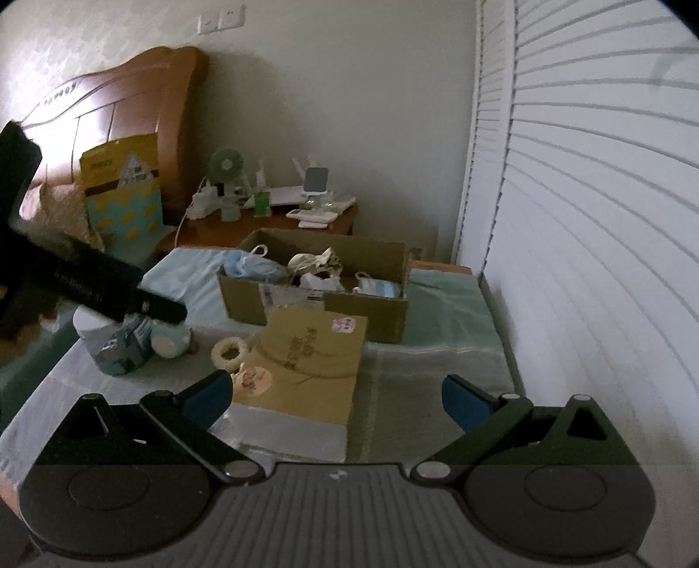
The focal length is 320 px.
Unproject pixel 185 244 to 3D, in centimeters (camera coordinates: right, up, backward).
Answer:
(-39.6, 14.2, -76.0)

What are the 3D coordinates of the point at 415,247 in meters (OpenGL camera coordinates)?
(0.258, 0.182, -1.095)

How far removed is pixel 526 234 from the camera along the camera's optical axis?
0.36 m

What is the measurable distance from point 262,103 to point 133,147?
17.13 inches

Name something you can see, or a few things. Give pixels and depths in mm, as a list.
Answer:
- bed (437, 350): 359 mm
- flat yellow carton (315, 354): 273 mm

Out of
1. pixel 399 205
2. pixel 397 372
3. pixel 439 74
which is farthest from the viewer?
pixel 399 205

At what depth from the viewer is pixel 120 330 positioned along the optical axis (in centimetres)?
29.9

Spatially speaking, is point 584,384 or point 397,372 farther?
point 397,372

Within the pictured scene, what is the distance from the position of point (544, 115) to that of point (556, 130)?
0.04 m

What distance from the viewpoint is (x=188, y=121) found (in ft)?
2.77

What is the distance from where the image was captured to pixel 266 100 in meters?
0.90

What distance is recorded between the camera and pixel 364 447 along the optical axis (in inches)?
10.33

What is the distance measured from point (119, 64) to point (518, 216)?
1513mm

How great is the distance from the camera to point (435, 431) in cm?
26.9

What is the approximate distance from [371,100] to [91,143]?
42.47 inches

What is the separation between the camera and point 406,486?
0.164ft

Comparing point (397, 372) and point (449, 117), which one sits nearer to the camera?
point (397, 372)

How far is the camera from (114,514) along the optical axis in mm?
34
